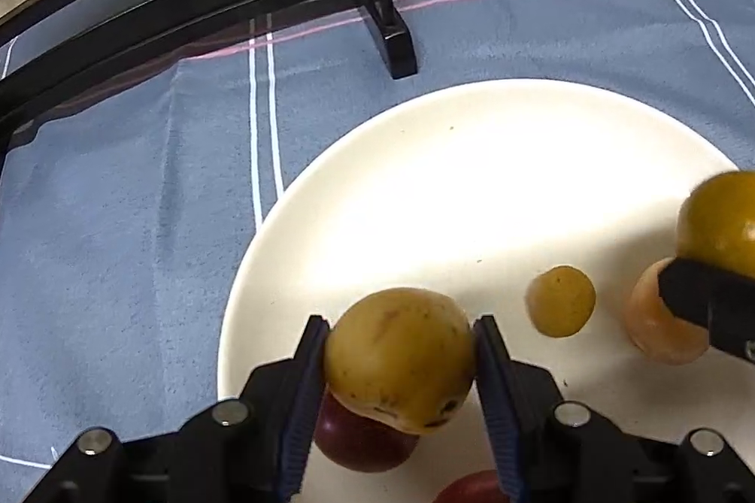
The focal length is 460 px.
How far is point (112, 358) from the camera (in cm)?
19.1
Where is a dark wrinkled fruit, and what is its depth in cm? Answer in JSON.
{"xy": [350, 439], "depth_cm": 13.5}
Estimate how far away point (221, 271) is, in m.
0.212
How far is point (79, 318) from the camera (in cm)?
20.3
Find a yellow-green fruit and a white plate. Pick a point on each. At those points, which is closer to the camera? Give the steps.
Yellow-green fruit: at (400, 350), depth ~ 9.7 cm
White plate: at (463, 191), depth ~ 21.1 cm
Depths: 9.7 < 21.1
Answer: yellow-green fruit
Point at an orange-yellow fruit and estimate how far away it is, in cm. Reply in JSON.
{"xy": [743, 222], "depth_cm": 9.1}
